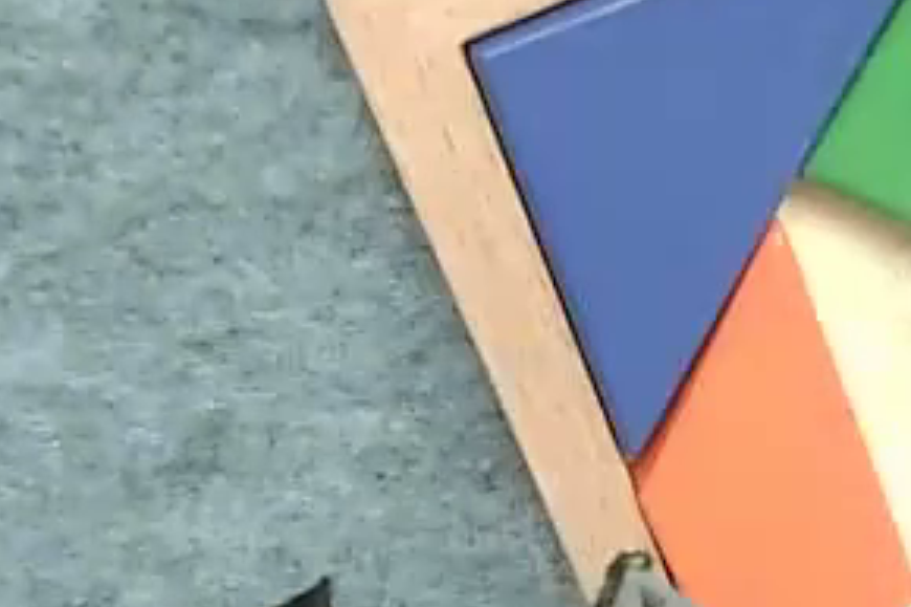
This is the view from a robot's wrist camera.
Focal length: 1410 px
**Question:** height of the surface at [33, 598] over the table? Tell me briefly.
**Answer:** Relative to the table, the height of the surface at [33, 598] is 0.0 centimetres.

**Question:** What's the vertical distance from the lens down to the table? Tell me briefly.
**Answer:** The lens's height over the table is 14.2 centimetres.

